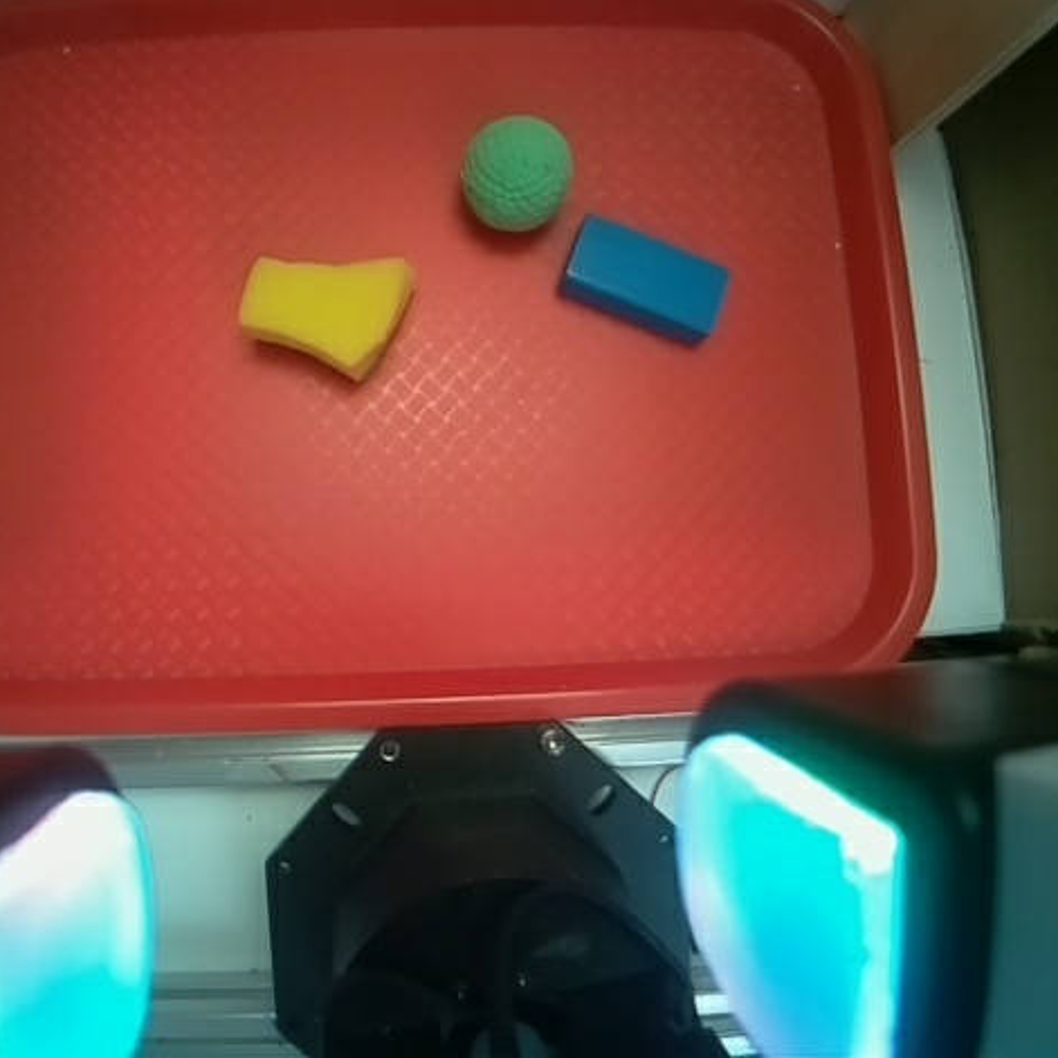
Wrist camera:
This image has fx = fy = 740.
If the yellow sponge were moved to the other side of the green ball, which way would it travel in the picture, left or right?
right

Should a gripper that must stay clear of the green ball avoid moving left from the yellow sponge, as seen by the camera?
no

